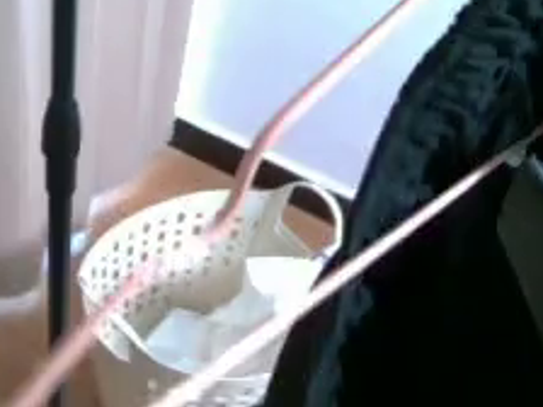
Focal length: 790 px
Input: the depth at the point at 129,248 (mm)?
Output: Somewhere near 1362 mm.
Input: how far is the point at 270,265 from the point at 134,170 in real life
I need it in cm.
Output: About 71.6 cm, straight-line.
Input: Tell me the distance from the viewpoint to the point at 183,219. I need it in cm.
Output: Roughly 141.8 cm from the viewpoint.
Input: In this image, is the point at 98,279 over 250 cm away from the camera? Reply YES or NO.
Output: NO
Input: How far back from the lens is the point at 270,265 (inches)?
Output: 50.8 in.
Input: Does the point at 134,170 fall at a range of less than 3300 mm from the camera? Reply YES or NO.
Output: YES
